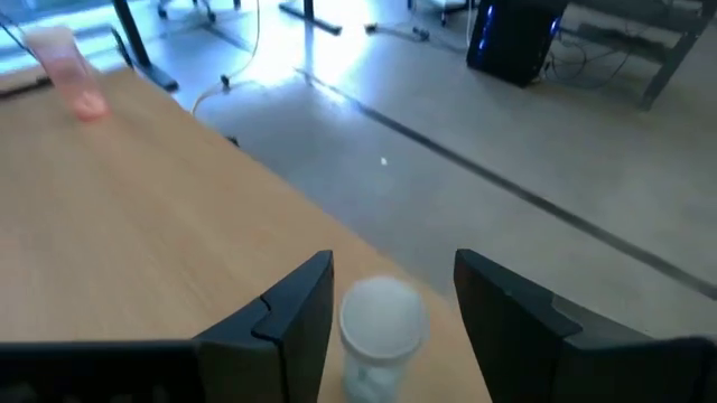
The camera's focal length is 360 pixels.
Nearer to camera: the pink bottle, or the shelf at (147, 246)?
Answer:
Pretty sure it's the shelf.
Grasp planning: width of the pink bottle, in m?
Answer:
The pink bottle: about 0.028 m.
